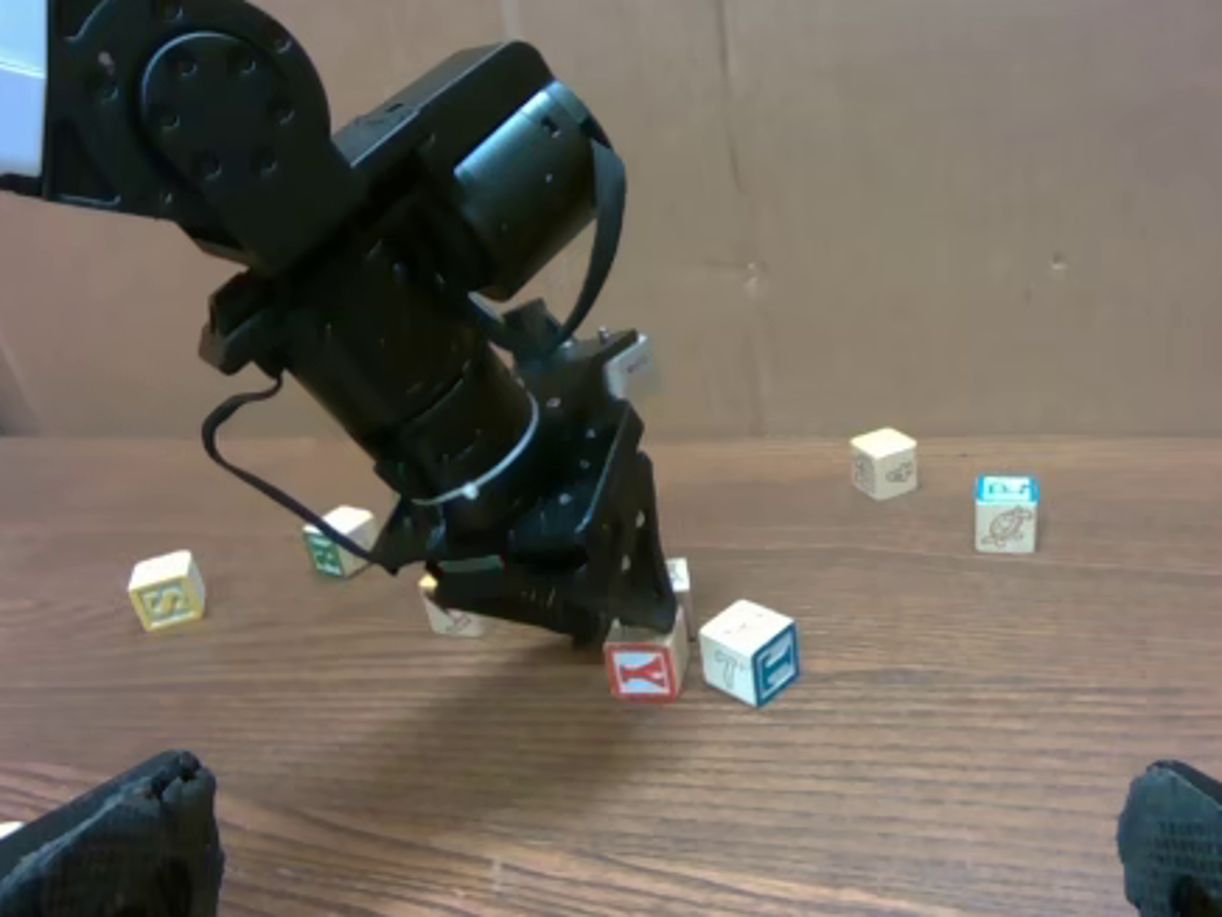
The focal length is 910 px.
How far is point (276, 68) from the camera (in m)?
0.231
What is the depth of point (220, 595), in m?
0.541
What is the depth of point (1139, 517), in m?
0.491
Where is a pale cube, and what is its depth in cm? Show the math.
Location: (749, 632)
Edges: (703, 634), (796, 671)
Size in pixels = √((796 − 703)² + (671 − 634)²) = 100 px
Physical size ≈ 4.4 cm
Depth = focal length × physical size ÷ size in pixels = 910 × 4.4 ÷ 100 = 40.0 cm
